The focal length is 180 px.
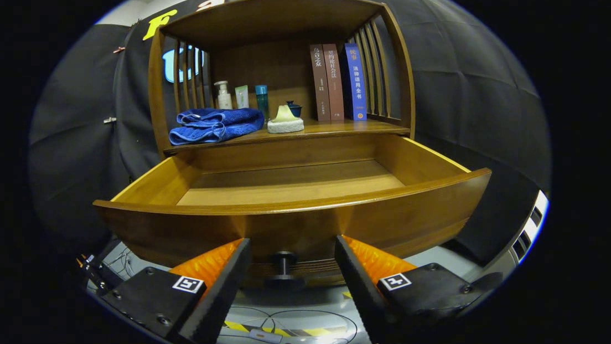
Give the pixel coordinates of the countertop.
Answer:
[332, 128]

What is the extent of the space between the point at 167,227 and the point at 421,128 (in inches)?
39.99

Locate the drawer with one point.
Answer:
[288, 205]

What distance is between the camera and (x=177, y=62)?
0.296 m

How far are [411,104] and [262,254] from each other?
372 mm

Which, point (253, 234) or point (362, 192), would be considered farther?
point (362, 192)

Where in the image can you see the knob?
(284, 265)

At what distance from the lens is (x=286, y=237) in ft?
0.452

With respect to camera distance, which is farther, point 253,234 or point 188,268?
point 253,234

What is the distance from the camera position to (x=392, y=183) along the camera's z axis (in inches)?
13.80

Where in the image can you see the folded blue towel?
[213, 124]

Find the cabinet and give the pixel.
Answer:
(276,17)

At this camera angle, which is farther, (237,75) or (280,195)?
(237,75)

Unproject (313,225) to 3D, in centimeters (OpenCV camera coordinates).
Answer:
(0.7, 4.8, 13.5)

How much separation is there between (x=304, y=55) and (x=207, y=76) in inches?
14.44

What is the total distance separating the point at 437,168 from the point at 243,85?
0.653 m

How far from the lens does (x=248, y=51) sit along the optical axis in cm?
50.5

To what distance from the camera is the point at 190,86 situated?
40.5 centimetres

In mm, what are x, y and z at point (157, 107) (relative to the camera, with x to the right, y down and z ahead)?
(-315, -159, 267)

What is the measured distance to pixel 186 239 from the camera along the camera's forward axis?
133 millimetres

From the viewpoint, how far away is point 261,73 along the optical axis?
1.813ft

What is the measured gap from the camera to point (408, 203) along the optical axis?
0.457 feet
